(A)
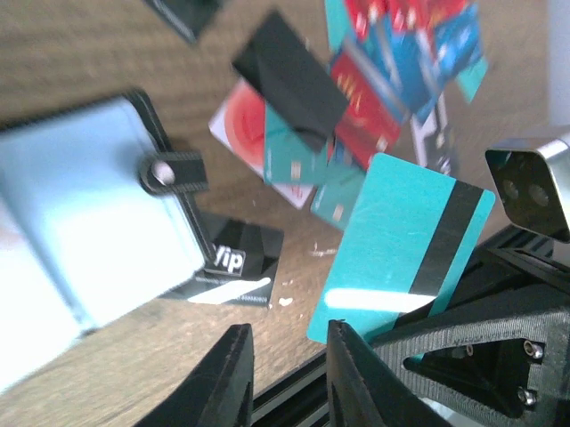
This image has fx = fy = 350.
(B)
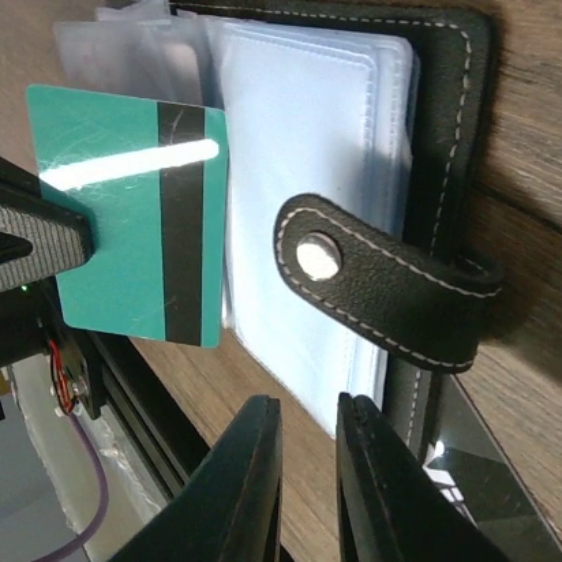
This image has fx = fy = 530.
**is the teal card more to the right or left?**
left

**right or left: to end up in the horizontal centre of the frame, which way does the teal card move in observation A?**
left

